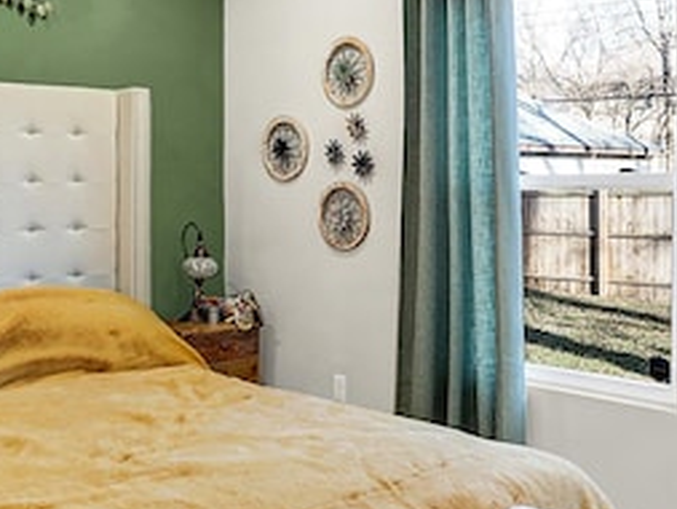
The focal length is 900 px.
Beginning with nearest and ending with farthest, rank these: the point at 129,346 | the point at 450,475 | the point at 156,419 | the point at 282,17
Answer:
the point at 450,475 → the point at 156,419 → the point at 129,346 → the point at 282,17

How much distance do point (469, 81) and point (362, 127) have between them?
648 millimetres

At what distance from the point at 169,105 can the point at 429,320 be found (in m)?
1.70

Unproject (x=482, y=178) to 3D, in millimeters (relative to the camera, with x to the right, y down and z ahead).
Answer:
(525, -288, 3432)

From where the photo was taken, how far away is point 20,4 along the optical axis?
12.2 feet

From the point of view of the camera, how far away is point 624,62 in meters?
3.42

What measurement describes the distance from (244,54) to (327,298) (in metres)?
1.29

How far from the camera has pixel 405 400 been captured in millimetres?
3681

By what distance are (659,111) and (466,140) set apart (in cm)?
67

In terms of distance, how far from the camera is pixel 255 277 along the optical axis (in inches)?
176

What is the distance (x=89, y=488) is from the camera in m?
2.05

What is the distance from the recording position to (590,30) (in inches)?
138

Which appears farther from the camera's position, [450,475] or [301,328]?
[301,328]

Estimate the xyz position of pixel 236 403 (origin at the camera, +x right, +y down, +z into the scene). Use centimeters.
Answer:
(-34, 48, 295)

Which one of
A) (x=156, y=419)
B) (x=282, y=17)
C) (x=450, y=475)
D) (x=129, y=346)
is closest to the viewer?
(x=450, y=475)

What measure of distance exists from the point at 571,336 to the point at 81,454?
2043mm

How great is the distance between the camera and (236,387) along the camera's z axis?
3174mm

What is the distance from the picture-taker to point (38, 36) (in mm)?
3791

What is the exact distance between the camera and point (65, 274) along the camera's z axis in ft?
12.4

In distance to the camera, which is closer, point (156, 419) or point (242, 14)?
point (156, 419)

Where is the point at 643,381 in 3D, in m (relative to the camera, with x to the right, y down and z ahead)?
(1.08, 0.45, 3.41)

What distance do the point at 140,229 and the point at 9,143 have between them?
2.24ft
